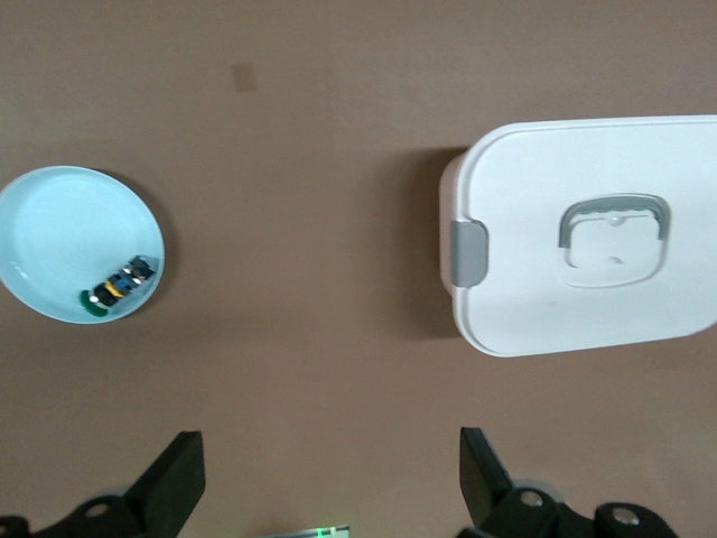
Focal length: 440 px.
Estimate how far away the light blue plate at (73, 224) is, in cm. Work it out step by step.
True size ≈ 18.2 cm
Edges: (82, 168), (82, 323)
Size in pixels = 323 − 168 = 155 px
Distance = focal length × true size / size in pixels = 440 × 18.2 / 155 = 51.7 cm
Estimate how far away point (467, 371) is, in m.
0.627
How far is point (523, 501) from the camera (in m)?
0.102
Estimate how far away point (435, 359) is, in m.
0.614
